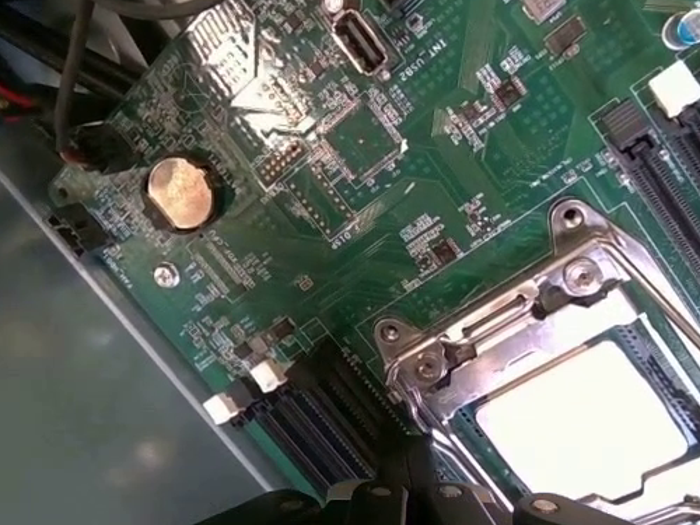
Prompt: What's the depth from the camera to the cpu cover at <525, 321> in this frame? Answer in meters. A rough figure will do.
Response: Around 0.14 m.

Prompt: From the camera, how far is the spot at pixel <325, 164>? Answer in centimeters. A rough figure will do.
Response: I'd estimate 14 cm.

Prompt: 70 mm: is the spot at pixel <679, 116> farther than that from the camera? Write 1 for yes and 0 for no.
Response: 1

